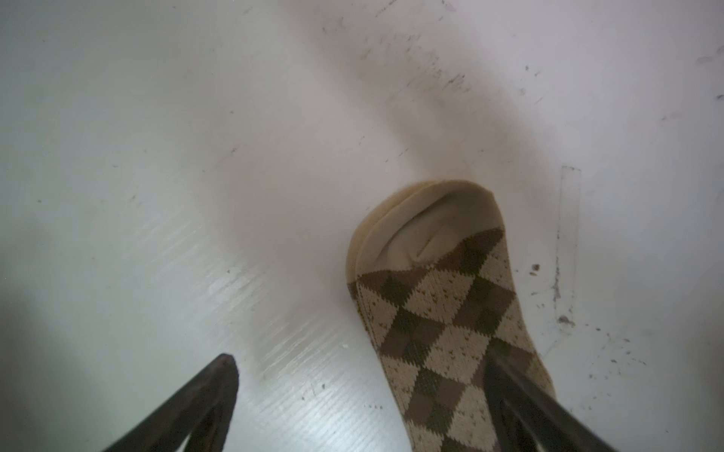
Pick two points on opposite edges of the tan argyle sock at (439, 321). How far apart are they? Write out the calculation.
Real size ≈ 8.4 cm
Endpoints: (372, 342), (517, 298)
Size in the image = √((517 − 372)² + (342 − 298)²) = 152 px
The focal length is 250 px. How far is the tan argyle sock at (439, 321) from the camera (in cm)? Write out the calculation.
Depth = focal length × real size / size in the image = 250 × 8.4 / 152 = 13.8 cm
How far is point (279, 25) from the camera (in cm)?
13.7
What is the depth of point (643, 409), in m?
0.144
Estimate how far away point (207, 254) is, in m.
0.129
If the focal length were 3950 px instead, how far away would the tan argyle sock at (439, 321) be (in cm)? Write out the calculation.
Depth = focal length × real size / size in the image = 3950 × 8.4 / 152 = 218.3 cm
